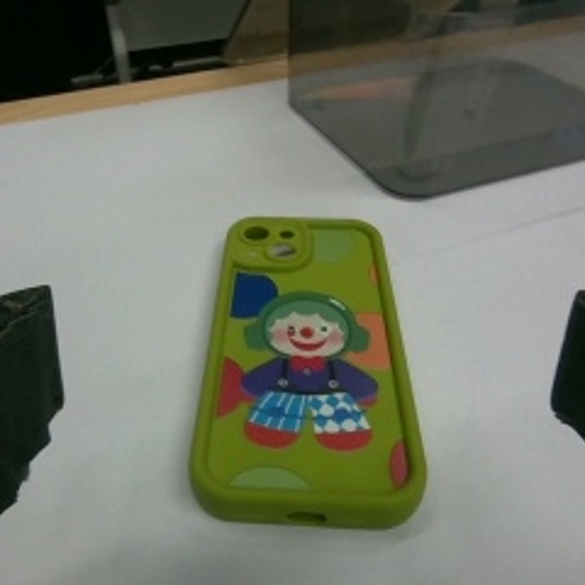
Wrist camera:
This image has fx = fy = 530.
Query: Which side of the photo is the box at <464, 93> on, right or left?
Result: right
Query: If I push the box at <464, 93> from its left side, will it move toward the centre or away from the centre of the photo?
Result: away from the centre
